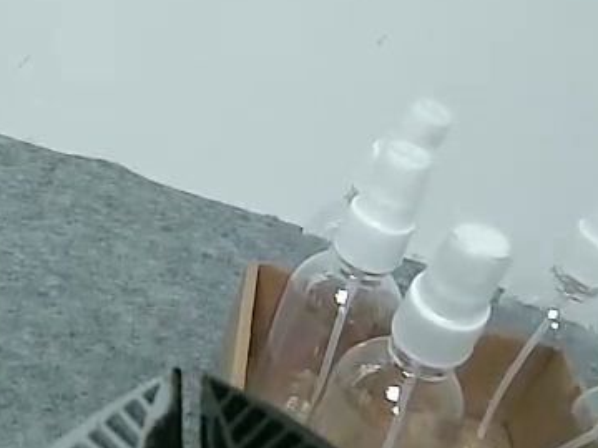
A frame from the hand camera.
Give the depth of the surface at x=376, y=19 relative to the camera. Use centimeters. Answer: 43.6
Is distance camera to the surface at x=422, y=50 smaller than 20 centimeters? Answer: no
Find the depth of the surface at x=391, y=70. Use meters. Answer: 0.449
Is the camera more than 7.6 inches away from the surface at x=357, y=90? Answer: yes
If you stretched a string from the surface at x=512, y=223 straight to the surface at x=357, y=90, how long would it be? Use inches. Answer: 5.2
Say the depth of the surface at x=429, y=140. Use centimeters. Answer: 46.4
